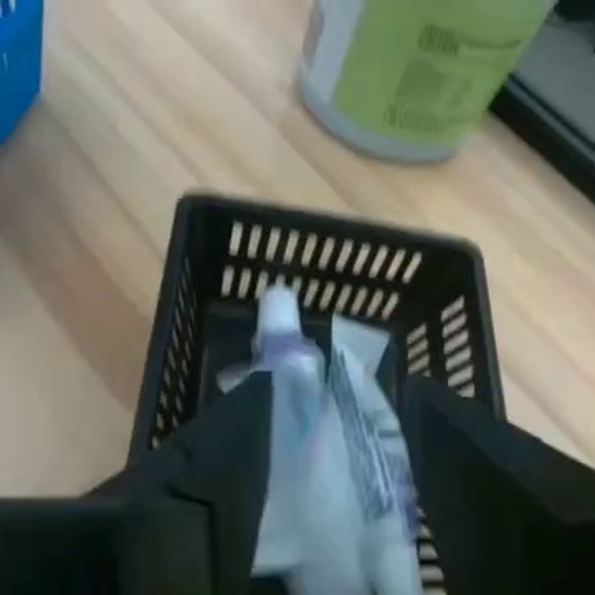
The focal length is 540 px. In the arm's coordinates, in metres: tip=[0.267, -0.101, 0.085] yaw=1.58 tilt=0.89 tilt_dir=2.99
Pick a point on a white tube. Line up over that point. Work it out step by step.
White tube: pixel (319, 412)
Spot straight below the gripper: (282, 472)
Offset right in the picture ≈ 0.012 m
Offset up in the picture ≈ 0.020 m
Picture right, in the arm's axes = (cos(yaw), sin(yaw)) = (cos(1.58), sin(1.58)) = (-0.009, 1.000)
Picture up, in the arm's axes = (-sin(yaw), cos(yaw)) = (-1.000, -0.009)
Move = offset right · picture right + offset up · picture up = 0.012 · (-0.009, 1.000) + 0.020 · (-1.000, -0.009) = (-0.020, 0.012) m
New position = tip + move = (0.267, -0.101) + (-0.020, 0.012) = (0.247, -0.089) m
Length of the move = √((-0.020)² + 0.012²) = 0.023 m
Lined up before the move (within 0.02 m)? 0.023 ≥ 0.02, so no
